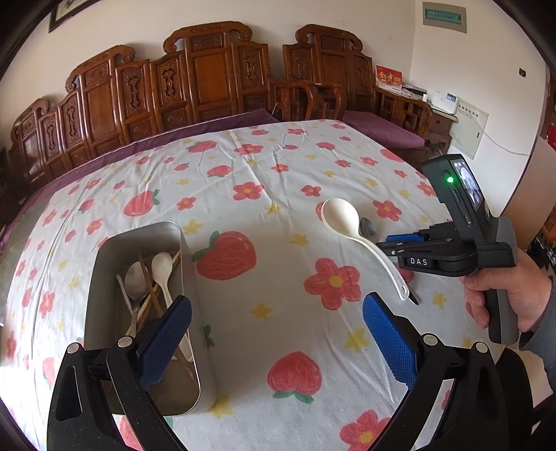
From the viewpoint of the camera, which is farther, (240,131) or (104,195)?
(240,131)

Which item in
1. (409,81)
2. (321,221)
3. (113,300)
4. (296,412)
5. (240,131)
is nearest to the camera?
(296,412)

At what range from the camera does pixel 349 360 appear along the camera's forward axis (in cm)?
17.6

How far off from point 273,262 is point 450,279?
0.26m

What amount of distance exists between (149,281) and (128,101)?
1.24 meters

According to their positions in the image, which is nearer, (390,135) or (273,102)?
(390,135)

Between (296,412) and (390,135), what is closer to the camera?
(296,412)

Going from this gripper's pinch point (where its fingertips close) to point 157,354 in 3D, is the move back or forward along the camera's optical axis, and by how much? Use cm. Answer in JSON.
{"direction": "back", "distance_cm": 6.2}

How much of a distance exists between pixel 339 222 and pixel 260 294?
147mm

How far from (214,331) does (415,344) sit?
188mm

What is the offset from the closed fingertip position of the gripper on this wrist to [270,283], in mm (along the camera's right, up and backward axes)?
(-8, -20, -108)

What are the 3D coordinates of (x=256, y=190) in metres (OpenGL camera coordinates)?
(-0.036, 0.078, -0.361)

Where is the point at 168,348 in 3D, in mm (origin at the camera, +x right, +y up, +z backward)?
(-50, -51, -78)

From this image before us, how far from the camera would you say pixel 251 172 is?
15.88 inches

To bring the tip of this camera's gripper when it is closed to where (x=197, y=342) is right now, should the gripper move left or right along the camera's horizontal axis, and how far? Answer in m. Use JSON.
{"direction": "left", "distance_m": 0.067}

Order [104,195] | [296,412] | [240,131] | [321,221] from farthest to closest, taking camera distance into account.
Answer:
[240,131]
[104,195]
[321,221]
[296,412]

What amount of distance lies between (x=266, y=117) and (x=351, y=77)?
2.506ft

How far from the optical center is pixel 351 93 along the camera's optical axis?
1197mm

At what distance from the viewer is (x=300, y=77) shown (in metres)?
1.07

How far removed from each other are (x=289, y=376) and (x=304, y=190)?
0.949ft

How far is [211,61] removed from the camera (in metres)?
0.87

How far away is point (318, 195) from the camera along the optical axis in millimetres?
355

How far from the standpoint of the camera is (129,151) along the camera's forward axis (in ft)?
2.74

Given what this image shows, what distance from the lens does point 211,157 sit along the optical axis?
0.46 meters

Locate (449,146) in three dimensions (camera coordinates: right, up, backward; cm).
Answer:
(142.4, 74.2, -122.0)

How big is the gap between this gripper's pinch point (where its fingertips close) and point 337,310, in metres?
0.12

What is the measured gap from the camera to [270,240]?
0.28 meters
